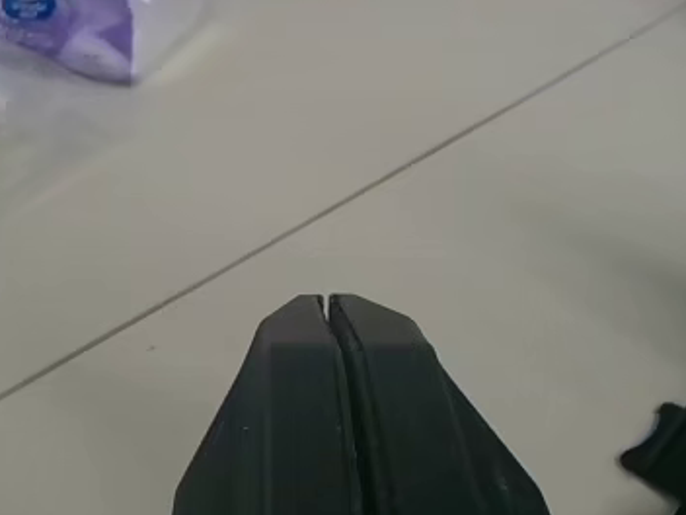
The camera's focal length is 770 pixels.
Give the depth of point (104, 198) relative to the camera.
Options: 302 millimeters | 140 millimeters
302 millimeters

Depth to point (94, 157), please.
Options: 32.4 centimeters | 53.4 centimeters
32.4 centimeters

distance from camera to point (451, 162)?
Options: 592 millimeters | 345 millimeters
345 millimeters

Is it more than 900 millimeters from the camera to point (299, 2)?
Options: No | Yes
No

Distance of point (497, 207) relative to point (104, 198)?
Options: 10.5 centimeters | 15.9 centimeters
15.9 centimeters

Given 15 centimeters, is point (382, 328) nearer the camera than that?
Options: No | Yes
Yes

